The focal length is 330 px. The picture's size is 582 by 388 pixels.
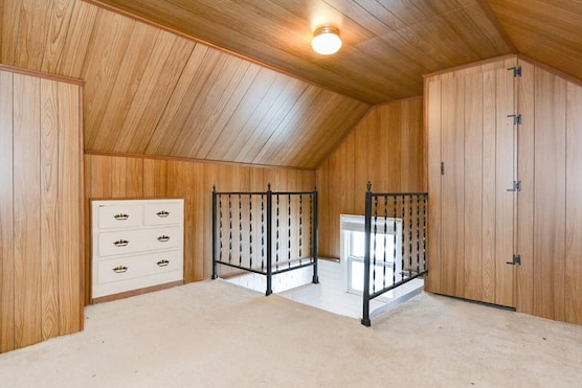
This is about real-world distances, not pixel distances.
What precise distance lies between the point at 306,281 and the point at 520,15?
12.3 feet

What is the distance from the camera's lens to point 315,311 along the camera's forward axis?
2573mm

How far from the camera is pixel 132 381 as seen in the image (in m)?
1.65

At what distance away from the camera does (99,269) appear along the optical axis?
8.92 ft

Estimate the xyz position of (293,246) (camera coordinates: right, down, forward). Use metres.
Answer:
(0.03, 0.72, 4.60)

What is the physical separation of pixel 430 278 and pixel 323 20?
2306mm

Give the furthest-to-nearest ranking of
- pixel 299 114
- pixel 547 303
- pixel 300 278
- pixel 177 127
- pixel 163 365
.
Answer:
1. pixel 300 278
2. pixel 299 114
3. pixel 177 127
4. pixel 547 303
5. pixel 163 365

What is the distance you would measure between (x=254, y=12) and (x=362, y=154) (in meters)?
2.56

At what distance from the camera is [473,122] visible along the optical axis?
276 cm

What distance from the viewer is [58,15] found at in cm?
190

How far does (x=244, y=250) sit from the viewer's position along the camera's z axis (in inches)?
155

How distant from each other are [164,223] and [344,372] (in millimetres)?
2098

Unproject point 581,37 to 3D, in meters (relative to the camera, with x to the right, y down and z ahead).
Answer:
(1.52, -0.82, 1.75)

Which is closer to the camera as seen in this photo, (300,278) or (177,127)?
(177,127)

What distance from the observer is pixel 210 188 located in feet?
11.8

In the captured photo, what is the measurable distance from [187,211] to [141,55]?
1.55 meters

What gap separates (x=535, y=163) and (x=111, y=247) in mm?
3401

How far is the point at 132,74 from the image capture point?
7.91ft

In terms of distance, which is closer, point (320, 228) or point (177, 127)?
point (177, 127)

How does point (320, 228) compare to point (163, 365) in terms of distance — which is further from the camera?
point (320, 228)

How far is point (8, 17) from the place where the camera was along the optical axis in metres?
1.81

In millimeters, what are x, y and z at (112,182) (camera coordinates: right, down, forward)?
(-1539, -100, 2871)

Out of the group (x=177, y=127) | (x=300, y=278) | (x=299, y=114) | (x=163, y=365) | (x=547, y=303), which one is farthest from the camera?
(x=300, y=278)
